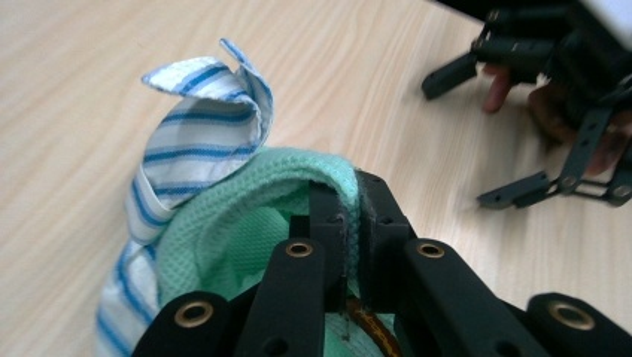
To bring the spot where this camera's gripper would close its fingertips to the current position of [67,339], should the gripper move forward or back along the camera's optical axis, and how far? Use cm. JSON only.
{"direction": "forward", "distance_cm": 2.9}

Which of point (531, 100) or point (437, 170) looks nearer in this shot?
point (437, 170)

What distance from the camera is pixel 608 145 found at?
19.0 centimetres

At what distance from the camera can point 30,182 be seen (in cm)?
17.1

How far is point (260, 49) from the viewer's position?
0.823ft

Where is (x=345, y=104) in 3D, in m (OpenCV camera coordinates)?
(0.021, -0.055, 0.239)

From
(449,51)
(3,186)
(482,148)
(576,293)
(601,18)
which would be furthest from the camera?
(449,51)

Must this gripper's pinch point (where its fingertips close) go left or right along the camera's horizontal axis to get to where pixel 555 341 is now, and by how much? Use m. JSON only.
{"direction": "right", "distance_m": 0.028}

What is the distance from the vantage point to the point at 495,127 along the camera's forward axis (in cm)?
25.6

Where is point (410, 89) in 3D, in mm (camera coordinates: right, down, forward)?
(76, -71, 259)

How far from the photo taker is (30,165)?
0.18m

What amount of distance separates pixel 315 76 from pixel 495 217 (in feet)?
0.53

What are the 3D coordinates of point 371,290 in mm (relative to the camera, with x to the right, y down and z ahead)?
(14, 27, 79)

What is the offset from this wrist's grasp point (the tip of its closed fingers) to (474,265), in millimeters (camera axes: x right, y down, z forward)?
(87, 45, 82)

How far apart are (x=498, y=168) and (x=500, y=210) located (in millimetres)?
35

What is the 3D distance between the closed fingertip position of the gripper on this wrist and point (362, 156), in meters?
0.11

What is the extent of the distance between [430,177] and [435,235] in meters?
0.04

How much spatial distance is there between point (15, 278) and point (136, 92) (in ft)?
0.40

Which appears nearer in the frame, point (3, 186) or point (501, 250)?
point (3, 186)

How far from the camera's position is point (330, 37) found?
27.2 cm

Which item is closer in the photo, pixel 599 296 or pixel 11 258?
pixel 11 258

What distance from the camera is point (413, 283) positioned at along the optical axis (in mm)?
65

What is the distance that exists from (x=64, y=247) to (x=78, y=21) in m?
0.17

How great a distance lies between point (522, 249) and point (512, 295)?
1.31 inches

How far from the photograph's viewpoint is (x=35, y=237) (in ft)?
0.52

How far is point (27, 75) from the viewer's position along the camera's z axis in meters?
0.20

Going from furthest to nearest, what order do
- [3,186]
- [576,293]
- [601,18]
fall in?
[576,293] → [3,186] → [601,18]
